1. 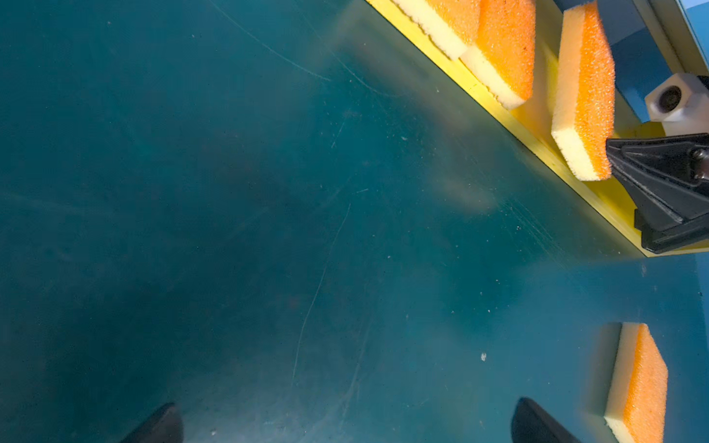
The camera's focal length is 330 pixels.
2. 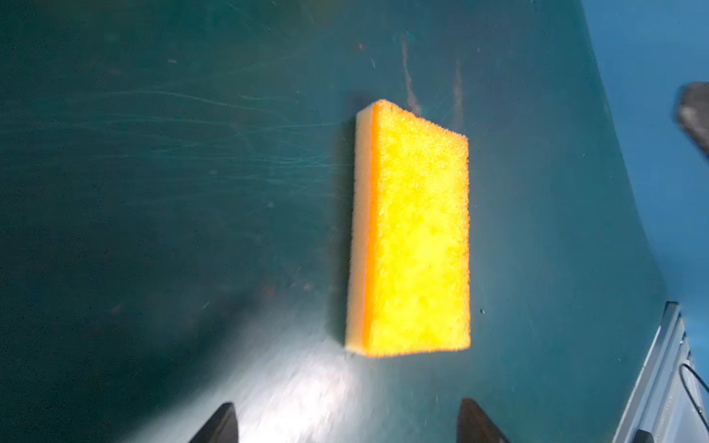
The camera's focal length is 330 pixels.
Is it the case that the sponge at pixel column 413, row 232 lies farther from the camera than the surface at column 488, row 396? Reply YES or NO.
NO

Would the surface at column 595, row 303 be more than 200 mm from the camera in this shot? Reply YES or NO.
YES

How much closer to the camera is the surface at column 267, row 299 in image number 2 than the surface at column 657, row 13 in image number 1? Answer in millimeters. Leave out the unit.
244

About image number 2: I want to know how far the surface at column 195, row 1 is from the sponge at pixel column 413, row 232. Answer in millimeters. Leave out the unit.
134

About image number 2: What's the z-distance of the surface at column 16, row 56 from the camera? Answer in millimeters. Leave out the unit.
101

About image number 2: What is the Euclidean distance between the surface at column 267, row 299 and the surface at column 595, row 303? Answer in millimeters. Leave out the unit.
327

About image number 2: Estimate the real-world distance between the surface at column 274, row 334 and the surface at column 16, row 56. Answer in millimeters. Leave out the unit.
125

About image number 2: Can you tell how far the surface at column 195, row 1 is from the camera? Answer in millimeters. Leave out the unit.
133

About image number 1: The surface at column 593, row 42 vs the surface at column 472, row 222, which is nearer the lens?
surface at column 472, row 222

